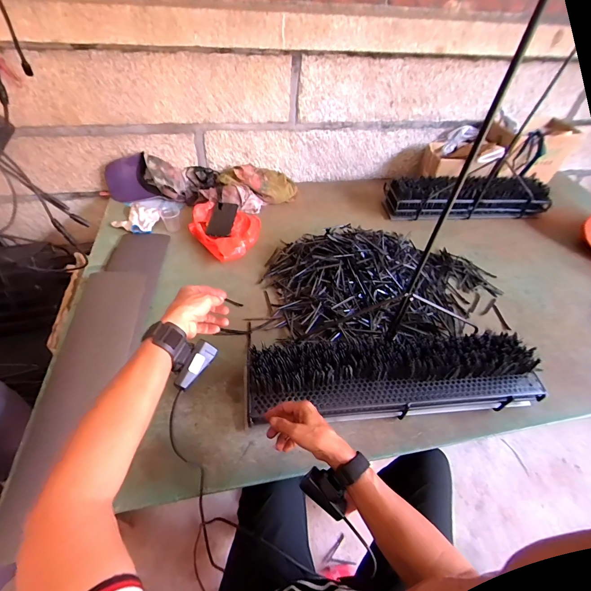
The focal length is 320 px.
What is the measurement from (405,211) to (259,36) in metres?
0.680

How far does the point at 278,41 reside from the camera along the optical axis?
35.59 inches

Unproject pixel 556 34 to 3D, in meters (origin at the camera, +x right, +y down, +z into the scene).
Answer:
(0.758, -0.760, 0.923)

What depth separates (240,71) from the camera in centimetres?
97.6

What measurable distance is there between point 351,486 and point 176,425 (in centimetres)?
35.7

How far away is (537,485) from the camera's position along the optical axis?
1.094 metres

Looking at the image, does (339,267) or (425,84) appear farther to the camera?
(425,84)

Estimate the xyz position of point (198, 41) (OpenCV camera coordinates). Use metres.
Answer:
(-0.267, -0.698, 0.872)

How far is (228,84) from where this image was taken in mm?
996

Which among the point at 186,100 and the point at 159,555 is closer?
the point at 159,555

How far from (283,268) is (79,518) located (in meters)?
0.711

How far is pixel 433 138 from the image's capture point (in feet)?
3.903

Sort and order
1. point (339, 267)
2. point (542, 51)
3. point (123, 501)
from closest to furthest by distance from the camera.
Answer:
point (123, 501) → point (339, 267) → point (542, 51)

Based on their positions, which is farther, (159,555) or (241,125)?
(241,125)

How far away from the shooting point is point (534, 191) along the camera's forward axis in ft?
3.397

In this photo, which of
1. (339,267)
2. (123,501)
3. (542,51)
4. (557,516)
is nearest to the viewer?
(123,501)

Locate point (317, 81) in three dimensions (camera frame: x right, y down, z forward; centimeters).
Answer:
(7.0, -69.3, 102.5)

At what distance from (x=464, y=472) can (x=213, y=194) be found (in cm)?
129.4

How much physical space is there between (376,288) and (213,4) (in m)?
0.876

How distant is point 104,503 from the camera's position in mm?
274

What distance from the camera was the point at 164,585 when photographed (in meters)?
0.844

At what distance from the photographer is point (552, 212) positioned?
3.904 feet

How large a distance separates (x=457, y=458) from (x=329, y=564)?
0.569 m
